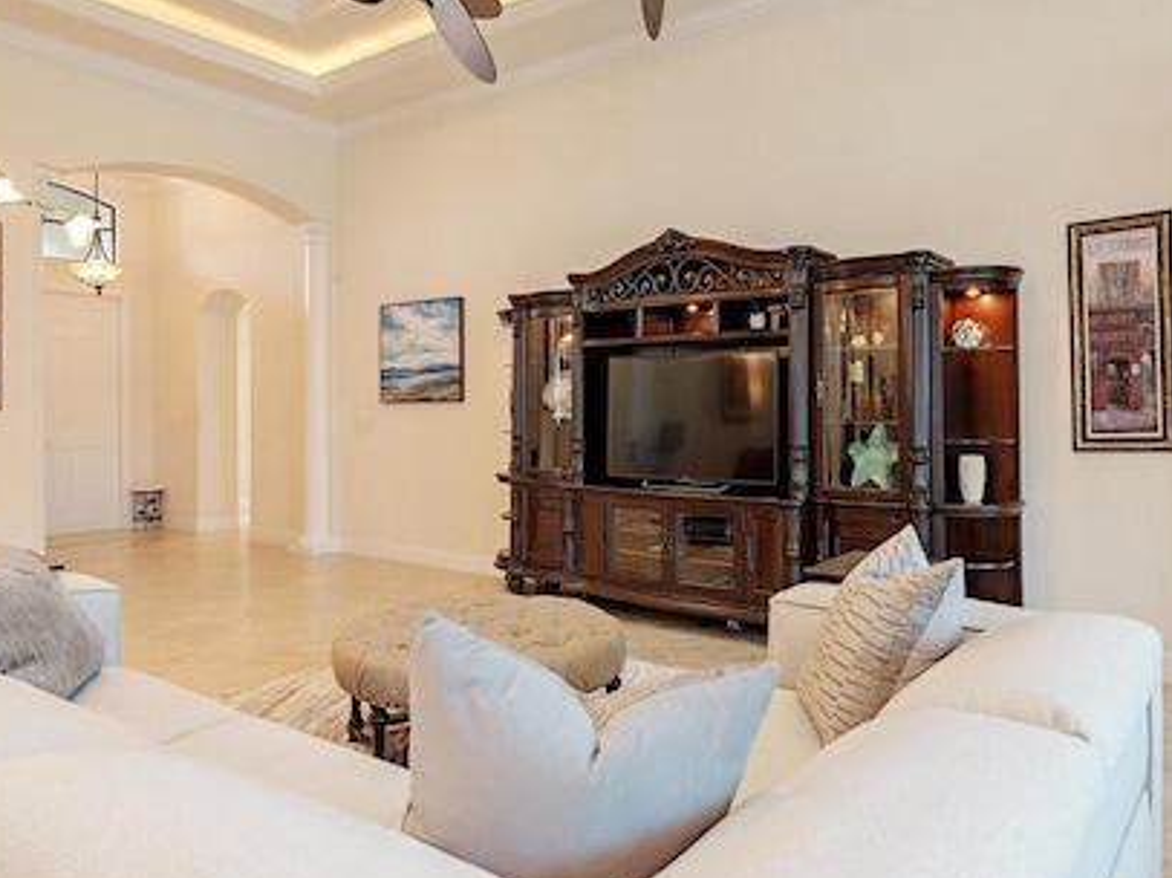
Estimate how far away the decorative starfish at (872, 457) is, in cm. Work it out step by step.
Opposite edges: (879, 422), (879, 490)
Physical size ≈ 31.8 cm
Size in the image = 490 − 422 = 68 px
Focal length ≈ 920 px
Depth = focal length × physical size ÷ size in the image = 920 × 31.8 ÷ 68 = 430.2 cm
